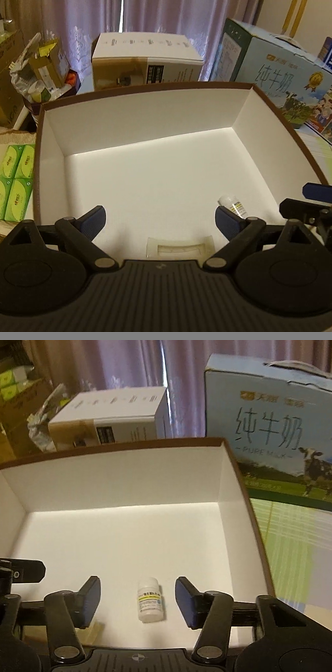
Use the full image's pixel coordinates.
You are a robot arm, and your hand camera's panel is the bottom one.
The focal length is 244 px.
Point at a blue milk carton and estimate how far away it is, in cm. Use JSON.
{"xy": [298, 435], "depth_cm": 25.3}
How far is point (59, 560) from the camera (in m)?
0.342
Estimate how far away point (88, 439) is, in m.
0.365
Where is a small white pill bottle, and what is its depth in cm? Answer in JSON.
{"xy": [150, 604], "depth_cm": 25.4}
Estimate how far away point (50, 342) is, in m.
1.166
